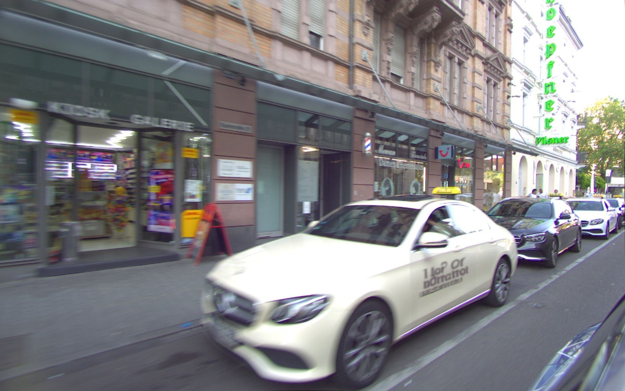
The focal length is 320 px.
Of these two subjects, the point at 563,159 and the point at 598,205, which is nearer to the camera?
the point at 598,205

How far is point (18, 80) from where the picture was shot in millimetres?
4727

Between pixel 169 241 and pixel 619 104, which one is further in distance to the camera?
pixel 619 104

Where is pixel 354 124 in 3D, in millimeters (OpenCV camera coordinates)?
(1384, -1922, 9555)

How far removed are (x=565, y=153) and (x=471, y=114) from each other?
1885cm

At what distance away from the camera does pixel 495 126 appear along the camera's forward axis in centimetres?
1736

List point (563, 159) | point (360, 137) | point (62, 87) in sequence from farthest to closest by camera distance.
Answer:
point (563, 159), point (360, 137), point (62, 87)

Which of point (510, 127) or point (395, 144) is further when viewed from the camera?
point (510, 127)

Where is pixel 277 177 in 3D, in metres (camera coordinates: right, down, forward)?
(-0.79, -0.36, 8.43)

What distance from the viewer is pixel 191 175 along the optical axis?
7.48 meters

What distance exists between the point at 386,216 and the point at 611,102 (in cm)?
6863

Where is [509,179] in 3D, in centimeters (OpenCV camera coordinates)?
(1129, -67, 1817)

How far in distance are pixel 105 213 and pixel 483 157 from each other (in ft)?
52.0

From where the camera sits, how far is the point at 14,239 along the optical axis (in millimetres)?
4816

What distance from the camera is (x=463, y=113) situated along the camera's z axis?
48.7 ft

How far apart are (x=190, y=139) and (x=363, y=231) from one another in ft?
12.7

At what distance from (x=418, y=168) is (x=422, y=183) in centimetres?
62

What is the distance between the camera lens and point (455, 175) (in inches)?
629

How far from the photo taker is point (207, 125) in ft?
21.7

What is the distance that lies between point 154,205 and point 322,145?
4372 mm

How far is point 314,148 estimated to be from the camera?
28.3ft

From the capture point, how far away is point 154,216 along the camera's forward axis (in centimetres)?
664

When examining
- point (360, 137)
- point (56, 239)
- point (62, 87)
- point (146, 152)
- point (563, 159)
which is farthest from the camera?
point (563, 159)
